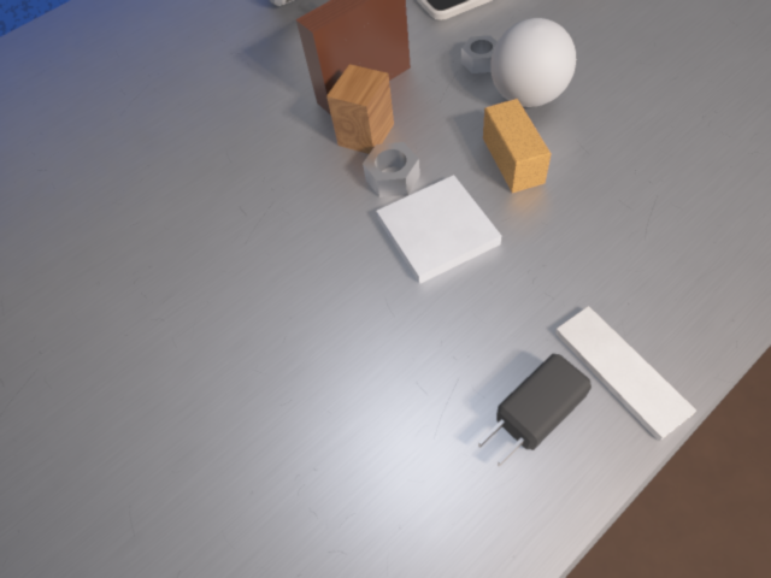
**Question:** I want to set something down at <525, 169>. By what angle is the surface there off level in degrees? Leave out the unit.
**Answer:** 90

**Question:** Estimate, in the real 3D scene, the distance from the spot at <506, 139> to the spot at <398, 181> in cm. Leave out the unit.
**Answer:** 7

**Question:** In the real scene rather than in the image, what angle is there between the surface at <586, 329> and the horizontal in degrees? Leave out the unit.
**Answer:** 0

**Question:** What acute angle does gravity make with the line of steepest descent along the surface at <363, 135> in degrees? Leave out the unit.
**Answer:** 0

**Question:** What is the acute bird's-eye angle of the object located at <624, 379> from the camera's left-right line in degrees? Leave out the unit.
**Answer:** 56

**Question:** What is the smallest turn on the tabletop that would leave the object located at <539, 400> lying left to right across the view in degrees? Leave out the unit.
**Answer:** 42

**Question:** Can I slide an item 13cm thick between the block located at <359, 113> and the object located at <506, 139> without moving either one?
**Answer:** no

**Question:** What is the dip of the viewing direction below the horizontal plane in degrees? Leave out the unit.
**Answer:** 59

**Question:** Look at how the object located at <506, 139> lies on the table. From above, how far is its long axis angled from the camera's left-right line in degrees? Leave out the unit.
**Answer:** 74

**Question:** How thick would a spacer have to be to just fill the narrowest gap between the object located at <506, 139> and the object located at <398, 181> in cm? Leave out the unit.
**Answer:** 5

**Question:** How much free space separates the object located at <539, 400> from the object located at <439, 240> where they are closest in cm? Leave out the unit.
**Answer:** 8

